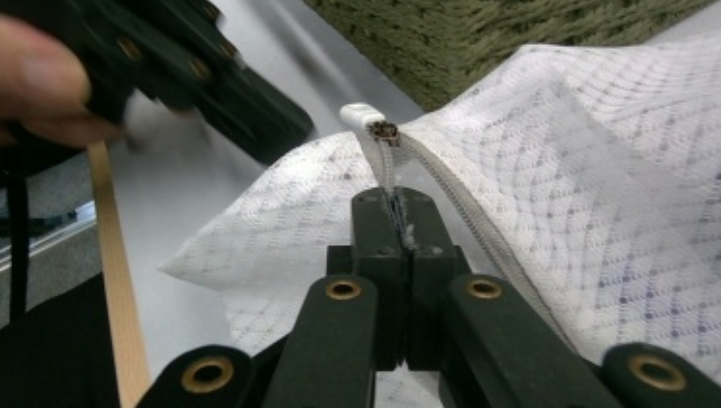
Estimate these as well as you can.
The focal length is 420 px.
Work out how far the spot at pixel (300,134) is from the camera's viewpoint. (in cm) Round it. Close to 16 cm.
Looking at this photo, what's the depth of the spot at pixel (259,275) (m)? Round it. About 0.12 m.
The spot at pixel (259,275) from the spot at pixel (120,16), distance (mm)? Straight line: 99 mm.
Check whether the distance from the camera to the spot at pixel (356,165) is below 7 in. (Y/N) Y
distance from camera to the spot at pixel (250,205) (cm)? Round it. That's 11 cm.
